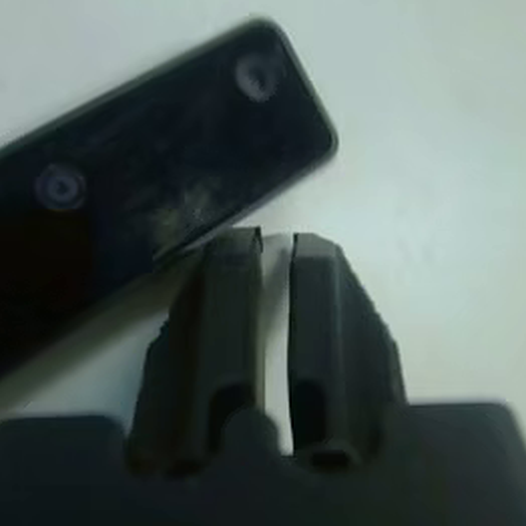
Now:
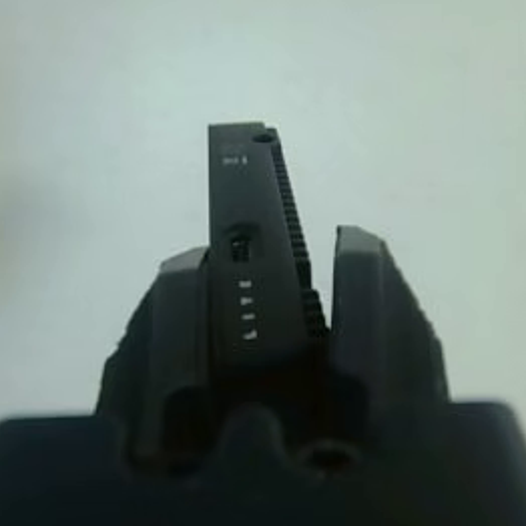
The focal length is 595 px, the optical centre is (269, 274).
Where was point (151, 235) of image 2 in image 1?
out of view
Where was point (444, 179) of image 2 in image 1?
out of view
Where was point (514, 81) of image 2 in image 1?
out of view
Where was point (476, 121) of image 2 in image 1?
out of view
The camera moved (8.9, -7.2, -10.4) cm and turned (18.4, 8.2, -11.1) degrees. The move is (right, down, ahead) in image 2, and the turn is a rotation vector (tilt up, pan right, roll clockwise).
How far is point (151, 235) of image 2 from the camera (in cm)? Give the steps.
Same point in image 1: out of view, so can't triangulate
Estimated depth ≈ 26.4 cm
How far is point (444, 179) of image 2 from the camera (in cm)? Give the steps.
Same point in image 1: out of view, so can't triangulate
Estimated depth ≈ 35.6 cm
